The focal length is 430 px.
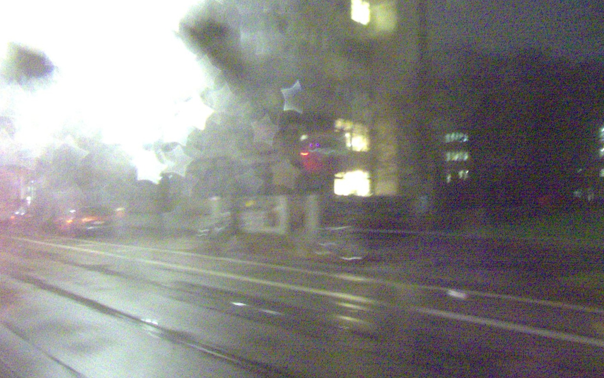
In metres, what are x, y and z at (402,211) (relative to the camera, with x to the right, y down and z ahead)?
(7.95, 1.70, 33.51)

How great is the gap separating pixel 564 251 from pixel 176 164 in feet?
123

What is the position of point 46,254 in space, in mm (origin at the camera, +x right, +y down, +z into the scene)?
(-8070, 2026, 14087)

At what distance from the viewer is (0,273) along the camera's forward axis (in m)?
10.1

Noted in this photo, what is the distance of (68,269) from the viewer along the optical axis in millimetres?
10537

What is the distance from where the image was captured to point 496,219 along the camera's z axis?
2532cm

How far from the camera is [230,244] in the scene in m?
14.0

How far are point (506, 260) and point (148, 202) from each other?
42.4 meters

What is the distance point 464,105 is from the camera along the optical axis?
16.1 m

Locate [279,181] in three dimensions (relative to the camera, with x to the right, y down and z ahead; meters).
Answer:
(-1.68, -0.55, 32.61)

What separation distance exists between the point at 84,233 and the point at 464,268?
61.3 feet

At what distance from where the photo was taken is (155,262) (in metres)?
11.6

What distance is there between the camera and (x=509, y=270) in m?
8.84

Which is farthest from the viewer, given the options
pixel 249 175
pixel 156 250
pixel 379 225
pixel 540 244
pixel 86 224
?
pixel 249 175

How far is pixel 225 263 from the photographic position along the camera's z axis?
11.4 m

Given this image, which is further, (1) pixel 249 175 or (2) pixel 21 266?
(1) pixel 249 175

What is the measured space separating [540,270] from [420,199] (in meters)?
34.2

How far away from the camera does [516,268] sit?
9192mm

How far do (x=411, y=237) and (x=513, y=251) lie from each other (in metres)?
4.88

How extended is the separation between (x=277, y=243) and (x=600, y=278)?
8401 millimetres

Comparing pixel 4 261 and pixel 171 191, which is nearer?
pixel 4 261

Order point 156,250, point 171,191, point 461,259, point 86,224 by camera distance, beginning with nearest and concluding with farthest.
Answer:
point 461,259 < point 156,250 < point 86,224 < point 171,191
